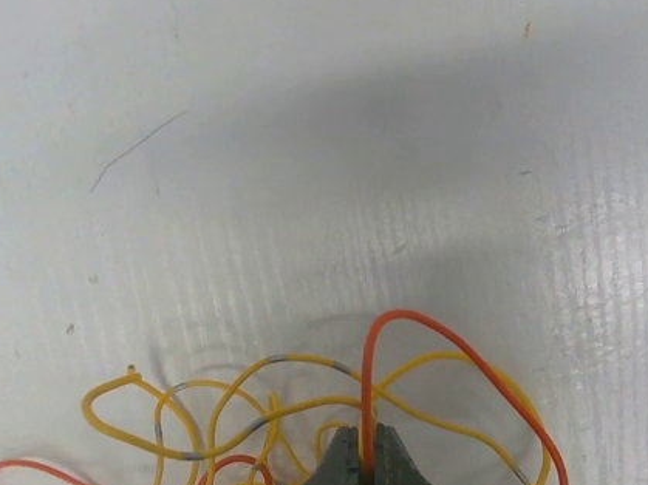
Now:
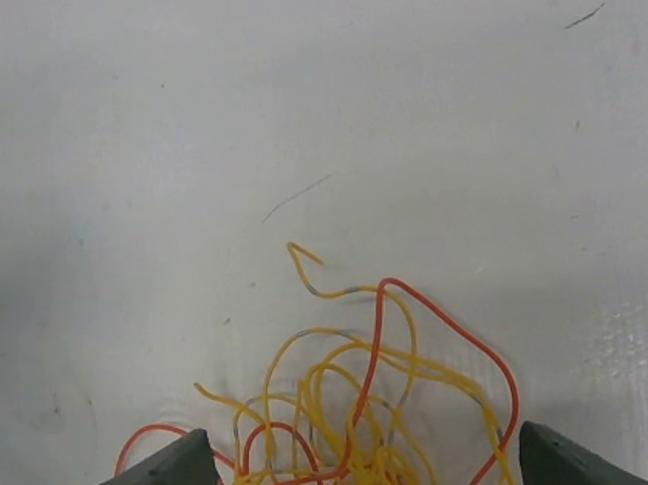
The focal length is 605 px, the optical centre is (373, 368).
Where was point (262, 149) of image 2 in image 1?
[71, 74]
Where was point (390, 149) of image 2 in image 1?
[256, 71]
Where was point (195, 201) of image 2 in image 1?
out of view
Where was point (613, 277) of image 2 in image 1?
[574, 255]
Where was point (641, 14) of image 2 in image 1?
out of view
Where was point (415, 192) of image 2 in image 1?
[299, 138]
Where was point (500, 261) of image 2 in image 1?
[423, 237]
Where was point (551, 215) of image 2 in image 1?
[490, 168]
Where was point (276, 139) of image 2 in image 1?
[88, 59]
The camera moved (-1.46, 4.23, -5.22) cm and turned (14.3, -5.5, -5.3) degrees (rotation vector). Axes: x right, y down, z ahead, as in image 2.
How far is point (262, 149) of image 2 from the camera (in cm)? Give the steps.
In image 1: (71, 74)
Lens distortion: small
Without the rotation = (71, 74) rotated by (-14.3, 5.5, 5.3) degrees = (180, 231)
Parallax in x = 180 - 262 = -82 px
Pixels from centre = 180 - 373 = -193 px
Depth = (focal length * move right - pixels from centre * move ahead) / parallax = (605 * (-1.46) - (-193) * (-5.22)) / (-82) = (-883.3 - 1007.46) / (-82) = -1890.76 / (-82) = 23.1 cm
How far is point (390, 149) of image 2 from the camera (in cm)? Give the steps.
In image 1: (256, 71)
Lens distortion: small
Without the rotation = (256, 71) rotated by (-14.3, 5.5, 5.3) degrees = (341, 237)
Parallax in y = 237 - 149 = 88 px
Pixels from centre = 237 - 368 = -131 px
Depth = (focal length * move down - pixels from centre * move ahead) / parallax = (605 * 4.23 - (-131) * (-5.22)) / 88 = (2559.15 - 683.82) / 88 = 1875.33 / 88 = 21.3 cm
